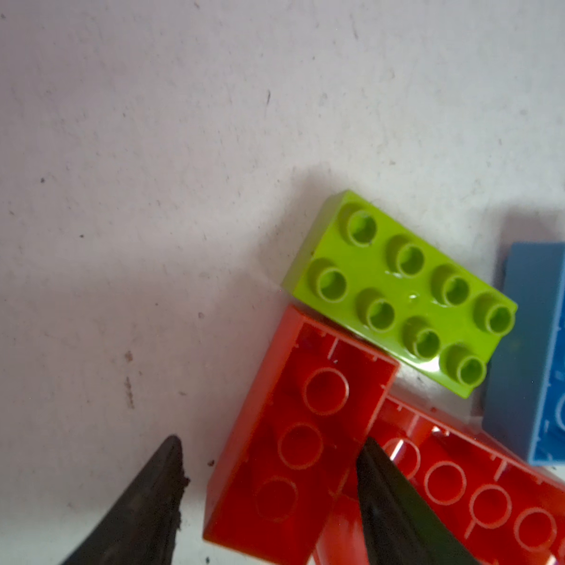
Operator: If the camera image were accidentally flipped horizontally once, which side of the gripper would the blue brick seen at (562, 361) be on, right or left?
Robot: left
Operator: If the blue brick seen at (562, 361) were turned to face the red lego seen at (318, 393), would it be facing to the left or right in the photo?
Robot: left
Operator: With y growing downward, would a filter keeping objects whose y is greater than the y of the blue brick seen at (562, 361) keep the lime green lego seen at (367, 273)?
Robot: no
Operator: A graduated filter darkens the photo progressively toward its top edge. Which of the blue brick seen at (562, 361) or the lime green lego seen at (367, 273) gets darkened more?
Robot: the lime green lego
